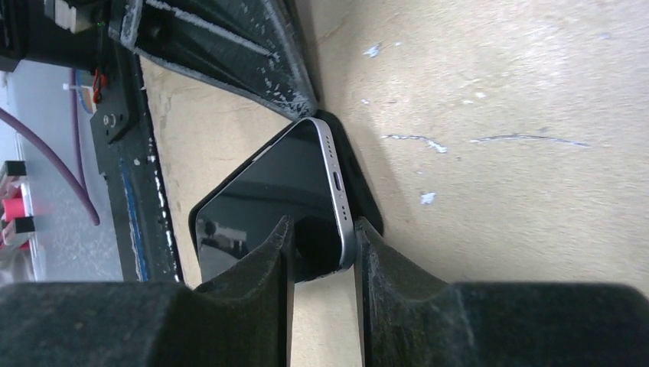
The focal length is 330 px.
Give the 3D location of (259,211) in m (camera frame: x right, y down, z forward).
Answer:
(-0.037, 0.012, 0.176)

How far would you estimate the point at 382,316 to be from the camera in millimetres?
73

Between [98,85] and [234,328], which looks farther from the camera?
[98,85]

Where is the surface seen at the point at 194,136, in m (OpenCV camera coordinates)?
(-0.105, -0.040, 0.254)

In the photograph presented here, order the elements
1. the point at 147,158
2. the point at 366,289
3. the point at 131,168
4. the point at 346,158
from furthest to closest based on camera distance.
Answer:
1. the point at 131,168
2. the point at 147,158
3. the point at 346,158
4. the point at 366,289

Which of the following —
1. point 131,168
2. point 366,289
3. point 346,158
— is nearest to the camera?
point 366,289

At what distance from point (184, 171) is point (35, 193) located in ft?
1.701

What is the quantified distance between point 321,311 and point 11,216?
0.787 metres

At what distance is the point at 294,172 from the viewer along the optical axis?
155 millimetres

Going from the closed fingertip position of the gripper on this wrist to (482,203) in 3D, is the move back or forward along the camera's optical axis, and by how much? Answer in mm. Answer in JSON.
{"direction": "back", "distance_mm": 23}

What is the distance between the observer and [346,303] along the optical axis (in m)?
0.172

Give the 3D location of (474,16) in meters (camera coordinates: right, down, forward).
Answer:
(0.054, -0.065, 0.123)

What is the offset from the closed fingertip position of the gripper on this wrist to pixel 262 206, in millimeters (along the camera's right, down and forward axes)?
(-34, -6, 24)

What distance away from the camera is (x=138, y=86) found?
0.303 m

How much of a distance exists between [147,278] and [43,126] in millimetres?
383

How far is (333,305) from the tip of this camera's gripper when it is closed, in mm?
55

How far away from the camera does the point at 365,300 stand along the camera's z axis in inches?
4.07

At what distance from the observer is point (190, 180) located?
263mm

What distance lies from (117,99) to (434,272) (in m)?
0.324

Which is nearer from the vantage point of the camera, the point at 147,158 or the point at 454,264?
the point at 454,264

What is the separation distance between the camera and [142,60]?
0.303 metres

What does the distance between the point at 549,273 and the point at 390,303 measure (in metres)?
0.083

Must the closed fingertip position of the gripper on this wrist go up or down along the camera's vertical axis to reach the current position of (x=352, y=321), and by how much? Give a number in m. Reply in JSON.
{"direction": "down", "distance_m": 0.053}

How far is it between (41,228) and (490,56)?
0.734 metres

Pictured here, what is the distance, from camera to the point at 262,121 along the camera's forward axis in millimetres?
203

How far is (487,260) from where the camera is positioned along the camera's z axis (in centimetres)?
12.7

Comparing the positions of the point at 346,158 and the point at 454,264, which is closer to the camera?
the point at 454,264
